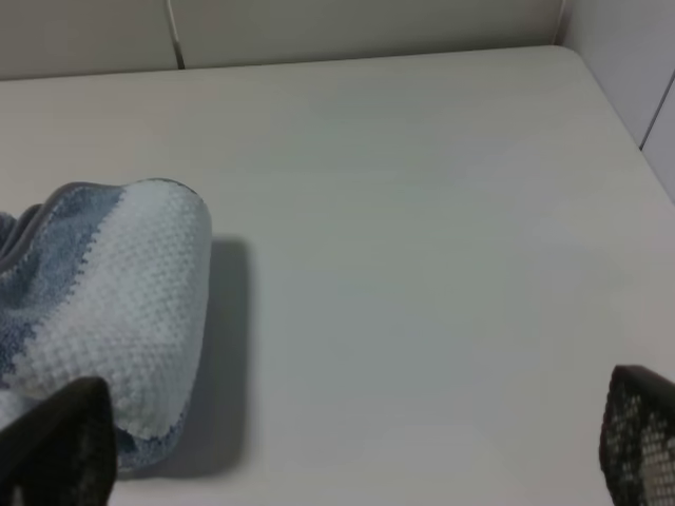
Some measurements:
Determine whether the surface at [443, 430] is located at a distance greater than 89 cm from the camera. nope
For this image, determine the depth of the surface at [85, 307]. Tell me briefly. Looks like 38 cm.
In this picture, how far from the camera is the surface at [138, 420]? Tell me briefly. 34 cm or so.
